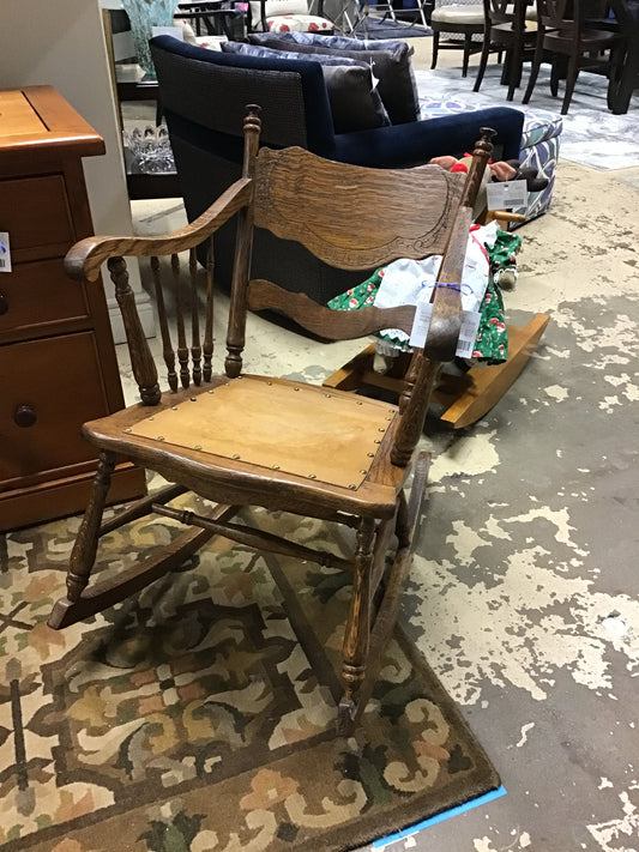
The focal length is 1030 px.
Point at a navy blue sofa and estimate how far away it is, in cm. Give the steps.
Pixel: (288, 122)
Edges: (169, 126), (514, 158)
Apparent size = sqrt((514 - 169)^2 + (158 - 126)^2) = 346 px
Real size ≈ 101.2 cm
Distance from the camera = focal length * real size / apparent size = 1030 * 101.2 / 346 = 301.3 cm
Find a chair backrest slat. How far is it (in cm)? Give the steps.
Pixel: (354, 206)
Edges: (255, 194), (450, 221)
Apparent size = sqrt((450 - 255)^2 + (221 - 194)^2) = 197 px
Real size ≈ 40.8 cm
Distance from the camera = focal length * real size / apparent size = 1030 * 40.8 / 197 = 213.3 cm
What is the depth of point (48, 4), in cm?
248.9
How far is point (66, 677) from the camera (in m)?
2.10
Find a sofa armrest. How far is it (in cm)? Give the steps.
Pixel: (432, 138)
Edges: (331, 155), (523, 124)
Apparent size = sqrt((523 - 331)^2 + (155 - 124)^2) = 194 px
Real size ≈ 58.7 cm
Distance from the camera = focal length * real size / apparent size = 1030 * 58.7 / 194 = 311.7 cm
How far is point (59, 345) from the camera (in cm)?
226.8
